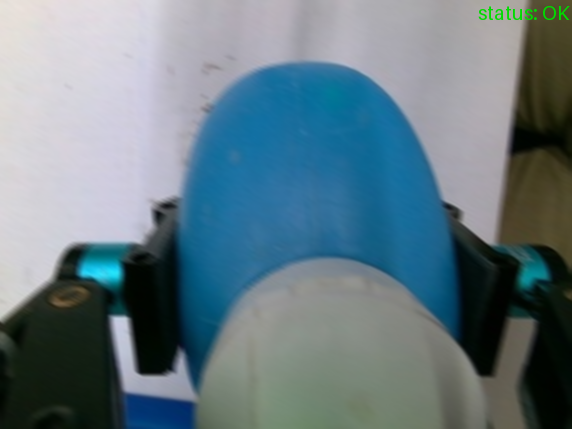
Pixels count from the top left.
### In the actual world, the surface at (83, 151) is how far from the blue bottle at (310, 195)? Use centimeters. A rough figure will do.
32

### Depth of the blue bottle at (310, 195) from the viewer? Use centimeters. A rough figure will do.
8

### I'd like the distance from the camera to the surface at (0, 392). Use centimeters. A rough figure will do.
6

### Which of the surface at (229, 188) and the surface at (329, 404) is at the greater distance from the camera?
surface at (229, 188)

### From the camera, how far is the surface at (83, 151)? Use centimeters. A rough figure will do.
33

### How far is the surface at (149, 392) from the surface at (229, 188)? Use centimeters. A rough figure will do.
34

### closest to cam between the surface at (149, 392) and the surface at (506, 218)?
surface at (149, 392)

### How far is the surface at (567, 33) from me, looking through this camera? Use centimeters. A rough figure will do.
41

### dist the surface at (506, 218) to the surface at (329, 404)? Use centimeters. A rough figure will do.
46

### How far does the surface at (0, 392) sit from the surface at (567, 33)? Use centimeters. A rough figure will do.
53

